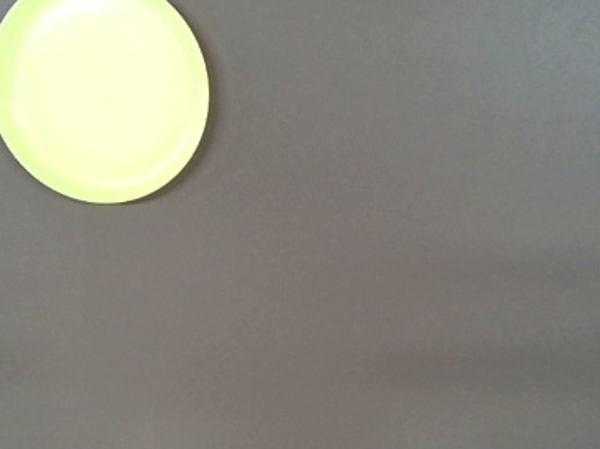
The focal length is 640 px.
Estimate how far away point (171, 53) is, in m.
0.54
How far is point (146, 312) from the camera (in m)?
0.62
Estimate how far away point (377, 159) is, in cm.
57.3
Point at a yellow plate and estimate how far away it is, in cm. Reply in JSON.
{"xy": [95, 68], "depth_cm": 54.5}
